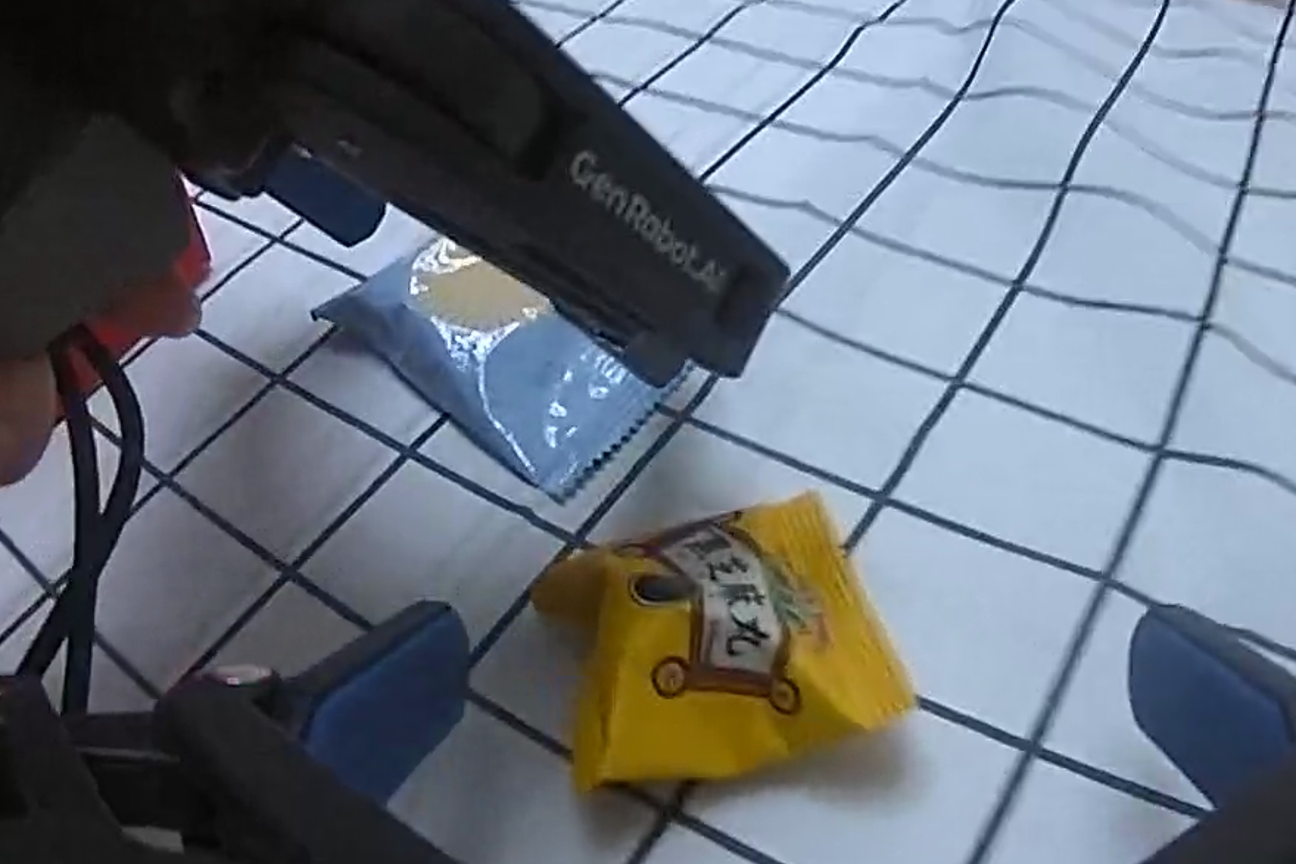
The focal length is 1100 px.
**The yellow snack packet width?**
Approx. 49 mm.

